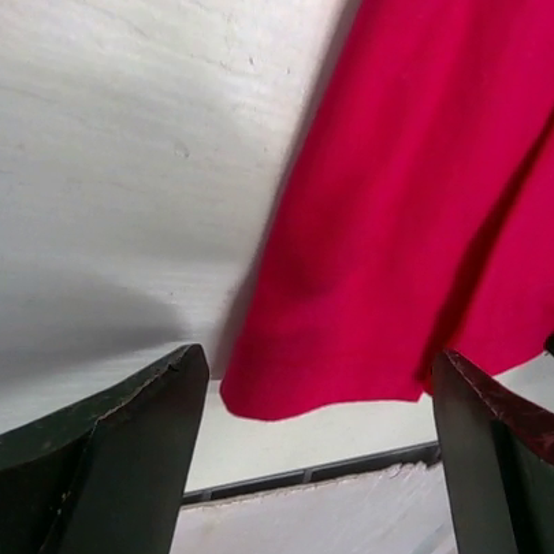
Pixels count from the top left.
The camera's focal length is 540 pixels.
Q: What's the approach-axis offset to the red cloth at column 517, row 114 from the fingertips? A rough figure will do. Tell me briefly.
A: Still 7 centimetres.
Q: Would the tool's pointing direction hit within 4 centimetres of the red cloth?
A: No
